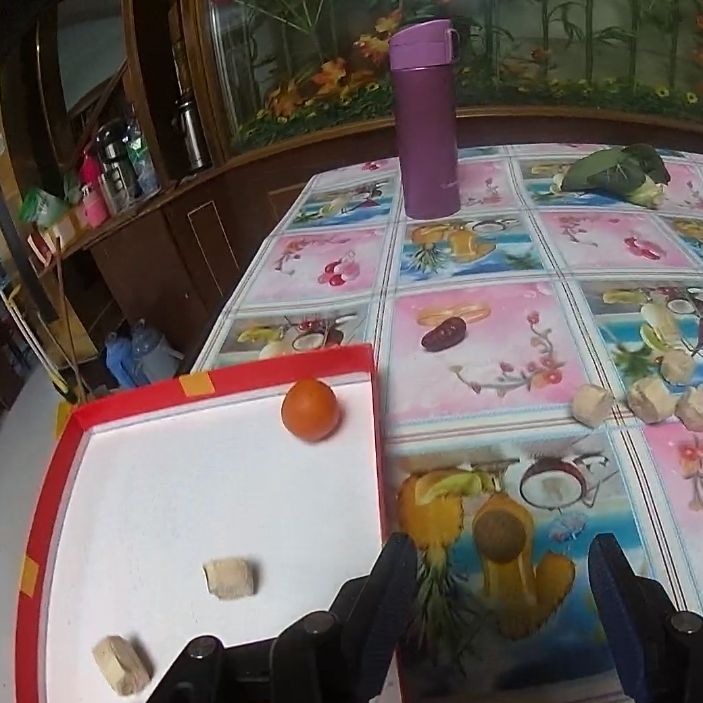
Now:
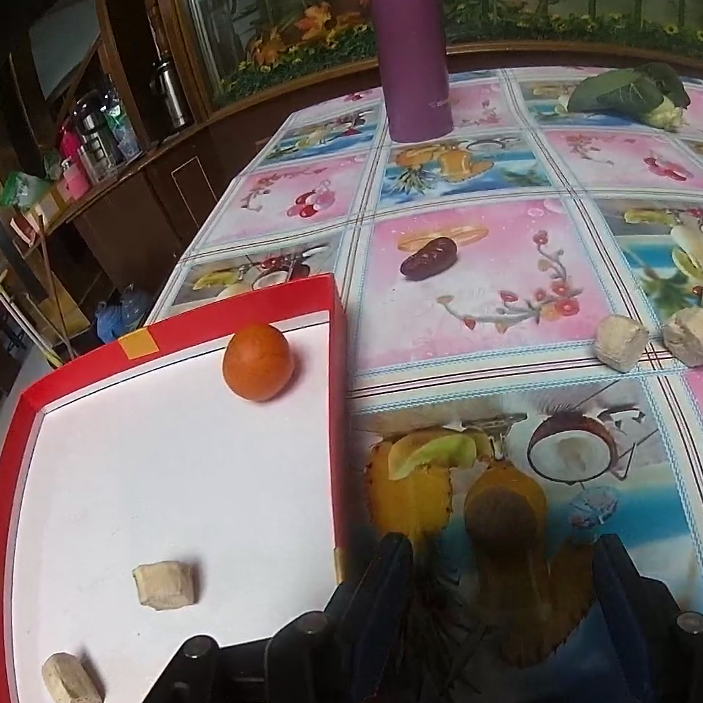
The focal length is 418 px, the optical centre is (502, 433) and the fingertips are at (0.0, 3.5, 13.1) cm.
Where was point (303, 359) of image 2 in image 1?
[346, 410]
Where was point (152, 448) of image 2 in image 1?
[212, 471]
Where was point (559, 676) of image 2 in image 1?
[543, 647]
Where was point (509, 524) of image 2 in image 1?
[505, 538]
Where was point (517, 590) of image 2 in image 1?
[511, 585]
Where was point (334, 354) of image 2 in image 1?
[375, 410]
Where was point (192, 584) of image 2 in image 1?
[253, 578]
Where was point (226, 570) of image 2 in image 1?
[282, 568]
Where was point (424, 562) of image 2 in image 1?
[442, 565]
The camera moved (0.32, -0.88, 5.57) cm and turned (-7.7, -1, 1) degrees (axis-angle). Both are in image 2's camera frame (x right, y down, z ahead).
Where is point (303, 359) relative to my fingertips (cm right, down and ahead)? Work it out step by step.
In image 1: (346, 410)
Lens distortion: too large to triangulate
Estimated depth ≈ 17.7 cm
Right of the camera ≈ -9.3 cm
Down from the camera ≈ -3.4 cm
From the fingertips = (right, down, depth) - fingertips = (-9.3, -3.4, 17.7) - (0.0, 3.5, 13.1) = (-9.3, -6.9, 4.6) cm
Between the fingers? no
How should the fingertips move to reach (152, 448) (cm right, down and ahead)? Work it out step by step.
In image 1: (212, 471)
Lens distortion: too large to triangulate
Estimated depth ≈ 15.0 cm
Right of the camera ≈ -17.0 cm
Down from the camera ≈ 0.7 cm
From the fingertips = (right, down, depth) - fingertips = (-17.0, 0.7, 15.0) - (0.0, 3.5, 13.1) = (-17.0, -2.8, 1.9) cm
Between the fingers? no
